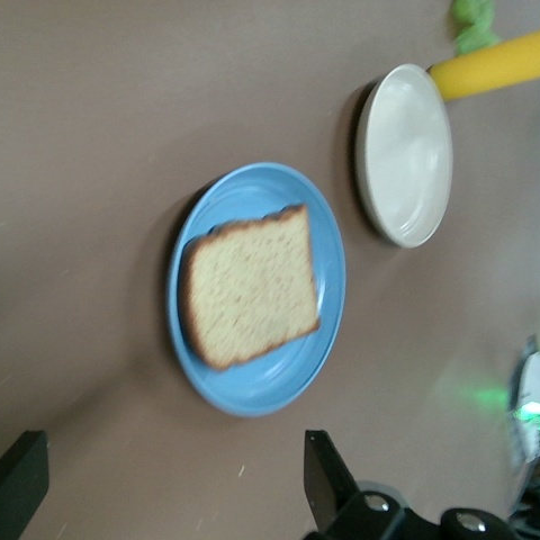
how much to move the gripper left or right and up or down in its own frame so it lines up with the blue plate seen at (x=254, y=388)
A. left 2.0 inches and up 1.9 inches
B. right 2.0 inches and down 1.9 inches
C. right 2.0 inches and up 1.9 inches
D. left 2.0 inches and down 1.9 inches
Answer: B
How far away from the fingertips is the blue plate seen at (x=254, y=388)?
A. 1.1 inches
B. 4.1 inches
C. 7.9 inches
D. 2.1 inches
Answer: C
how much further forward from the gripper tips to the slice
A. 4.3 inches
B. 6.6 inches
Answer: B
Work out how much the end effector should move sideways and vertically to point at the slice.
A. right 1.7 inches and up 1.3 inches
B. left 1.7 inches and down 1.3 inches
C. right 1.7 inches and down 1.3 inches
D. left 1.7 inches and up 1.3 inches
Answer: A
